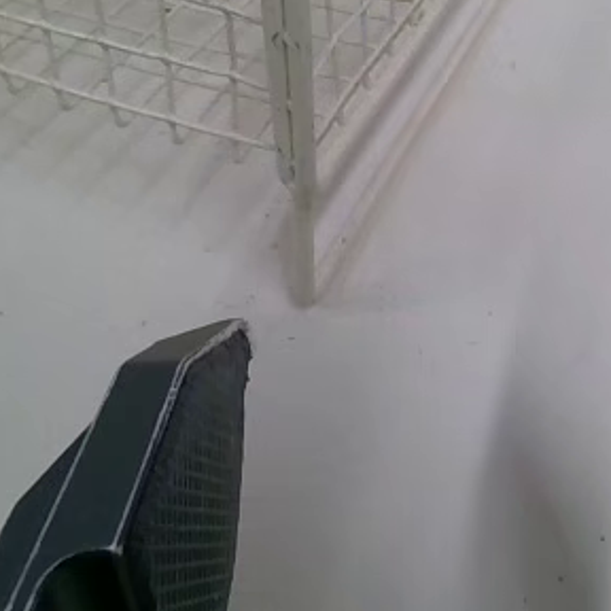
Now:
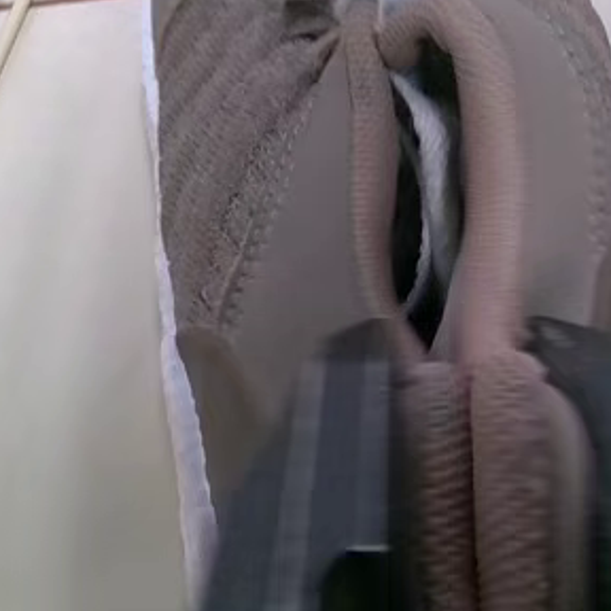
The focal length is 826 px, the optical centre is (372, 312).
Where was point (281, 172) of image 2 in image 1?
out of view
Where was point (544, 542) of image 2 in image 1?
moved
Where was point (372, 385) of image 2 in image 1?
out of view
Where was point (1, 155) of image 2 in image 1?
[538, 1]
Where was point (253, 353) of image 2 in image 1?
out of view
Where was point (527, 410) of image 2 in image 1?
out of view
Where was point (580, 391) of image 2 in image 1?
on the gripper
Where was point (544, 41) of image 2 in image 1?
out of view
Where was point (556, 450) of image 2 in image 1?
moved
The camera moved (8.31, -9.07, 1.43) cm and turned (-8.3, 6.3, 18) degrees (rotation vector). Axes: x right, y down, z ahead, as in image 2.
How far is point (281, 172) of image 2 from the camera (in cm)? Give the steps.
In image 1: out of view, so can't triangulate
Estimated depth ~ 11.1 cm
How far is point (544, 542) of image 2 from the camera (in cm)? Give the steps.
In image 1: it moved, so can't triangulate
Estimated depth ~ 6.8 cm
